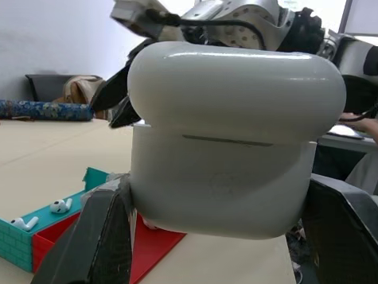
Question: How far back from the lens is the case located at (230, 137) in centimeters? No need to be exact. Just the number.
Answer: 8

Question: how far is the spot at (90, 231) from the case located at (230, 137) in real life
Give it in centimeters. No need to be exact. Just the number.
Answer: 4

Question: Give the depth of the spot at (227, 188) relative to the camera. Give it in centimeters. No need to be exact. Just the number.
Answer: 9

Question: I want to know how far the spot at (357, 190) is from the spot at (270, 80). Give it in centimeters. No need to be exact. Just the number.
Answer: 4

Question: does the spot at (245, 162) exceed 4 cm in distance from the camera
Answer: Yes

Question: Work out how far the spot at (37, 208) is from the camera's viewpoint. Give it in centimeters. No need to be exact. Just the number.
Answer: 33

